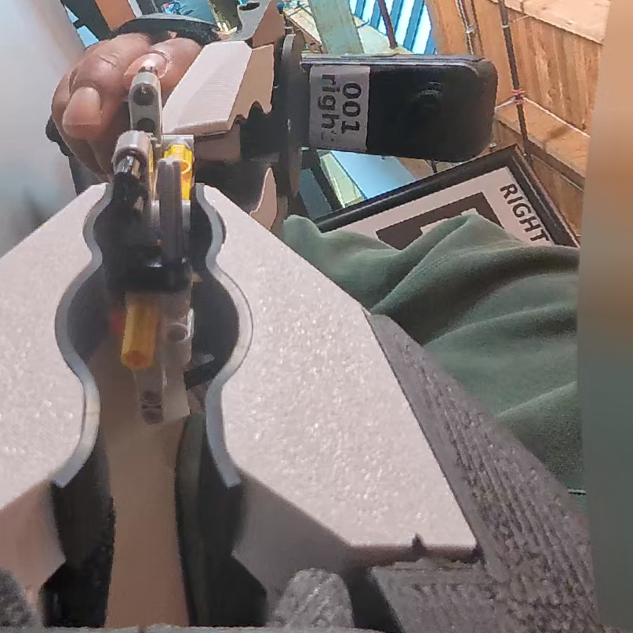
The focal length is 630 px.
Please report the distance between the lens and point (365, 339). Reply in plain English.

About 0.096 m.

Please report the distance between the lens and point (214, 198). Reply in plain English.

About 0.122 m.

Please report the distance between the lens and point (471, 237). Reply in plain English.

About 0.499 m.

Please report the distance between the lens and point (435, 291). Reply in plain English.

About 0.459 m.

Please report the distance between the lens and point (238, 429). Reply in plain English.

About 0.078 m.

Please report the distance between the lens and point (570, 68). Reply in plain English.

About 5.100 m.

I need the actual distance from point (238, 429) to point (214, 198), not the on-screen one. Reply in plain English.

I'd say 0.058 m.

